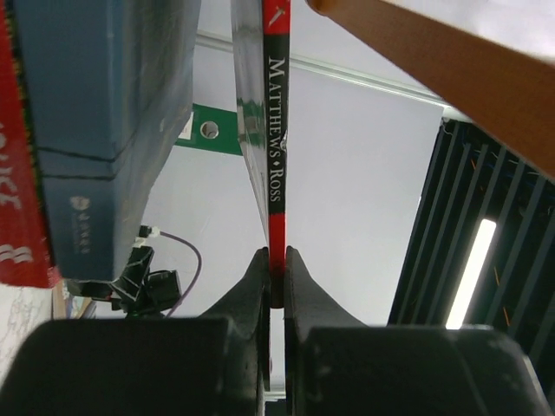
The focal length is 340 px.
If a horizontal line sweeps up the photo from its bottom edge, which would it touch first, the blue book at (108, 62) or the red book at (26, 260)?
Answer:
The red book
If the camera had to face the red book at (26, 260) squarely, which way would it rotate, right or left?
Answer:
Left
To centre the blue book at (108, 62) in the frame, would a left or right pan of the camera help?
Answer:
Left
